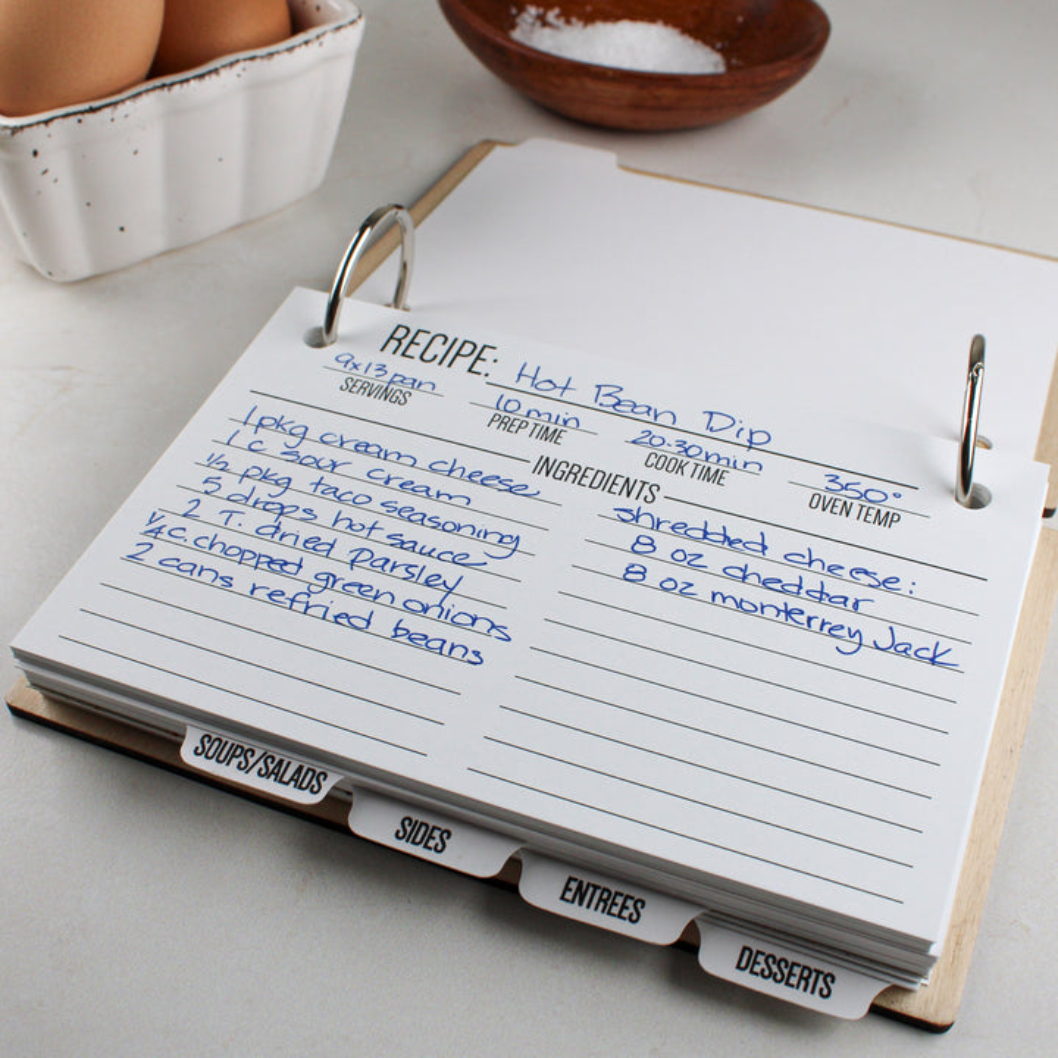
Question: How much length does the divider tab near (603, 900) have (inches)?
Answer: 1.1

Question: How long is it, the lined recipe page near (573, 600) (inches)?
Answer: 6.3

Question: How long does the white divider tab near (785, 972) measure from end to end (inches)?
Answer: 1.2

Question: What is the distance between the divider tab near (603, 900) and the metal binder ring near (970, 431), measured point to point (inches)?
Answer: 4.3

